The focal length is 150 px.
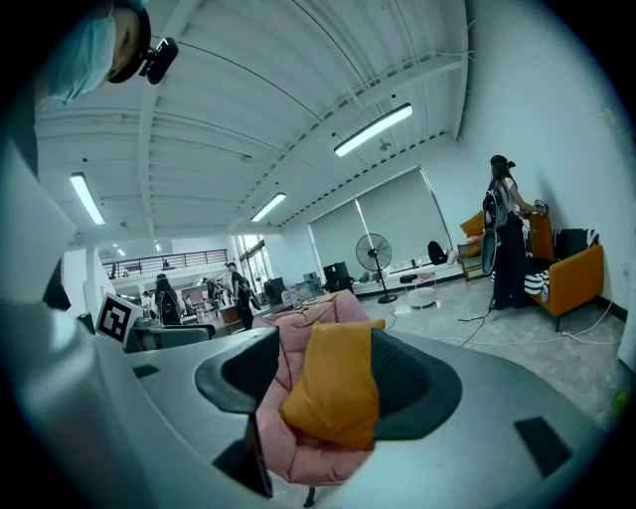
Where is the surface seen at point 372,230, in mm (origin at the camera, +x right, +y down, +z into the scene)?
(1334, -645, 3681)

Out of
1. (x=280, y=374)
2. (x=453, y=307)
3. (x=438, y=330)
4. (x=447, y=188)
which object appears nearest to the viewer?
(x=280, y=374)

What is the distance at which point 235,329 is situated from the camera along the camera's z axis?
10.329ft

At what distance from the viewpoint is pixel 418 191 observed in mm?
2895

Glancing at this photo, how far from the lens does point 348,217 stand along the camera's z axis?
4.02 meters

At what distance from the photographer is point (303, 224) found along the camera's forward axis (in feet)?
15.51

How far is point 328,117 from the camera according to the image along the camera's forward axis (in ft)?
5.22

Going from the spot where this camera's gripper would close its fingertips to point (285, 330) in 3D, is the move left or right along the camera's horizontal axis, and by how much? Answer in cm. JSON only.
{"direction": "left", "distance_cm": 19.1}

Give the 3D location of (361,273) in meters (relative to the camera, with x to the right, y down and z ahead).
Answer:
(1.121, 0.509, 3.969)

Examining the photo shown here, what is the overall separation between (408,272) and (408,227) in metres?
1.06

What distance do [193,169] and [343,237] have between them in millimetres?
3668

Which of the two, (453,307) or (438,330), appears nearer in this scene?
(438,330)

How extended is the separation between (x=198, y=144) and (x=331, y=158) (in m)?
2.17

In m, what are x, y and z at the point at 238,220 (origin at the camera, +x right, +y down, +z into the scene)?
(-2.035, -0.880, 3.423)

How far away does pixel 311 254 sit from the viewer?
4719 mm

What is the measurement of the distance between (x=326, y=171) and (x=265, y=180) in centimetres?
125.9

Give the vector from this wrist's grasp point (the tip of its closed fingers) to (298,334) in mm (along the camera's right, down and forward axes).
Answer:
(-116, 399, 680)

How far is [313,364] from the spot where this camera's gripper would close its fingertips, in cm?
62.1

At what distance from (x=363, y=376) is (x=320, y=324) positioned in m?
0.36

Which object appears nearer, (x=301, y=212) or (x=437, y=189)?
(x=437, y=189)

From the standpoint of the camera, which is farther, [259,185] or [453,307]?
[259,185]

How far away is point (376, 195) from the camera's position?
3.50m

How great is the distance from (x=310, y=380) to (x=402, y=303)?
2.56m

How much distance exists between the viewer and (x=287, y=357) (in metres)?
0.72

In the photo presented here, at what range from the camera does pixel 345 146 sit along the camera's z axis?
1774mm

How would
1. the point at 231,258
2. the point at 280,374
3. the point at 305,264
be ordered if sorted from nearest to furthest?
the point at 280,374 < the point at 305,264 < the point at 231,258

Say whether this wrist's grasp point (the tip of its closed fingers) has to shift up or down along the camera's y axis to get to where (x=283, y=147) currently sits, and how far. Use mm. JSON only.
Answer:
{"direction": "up", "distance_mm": 1704}
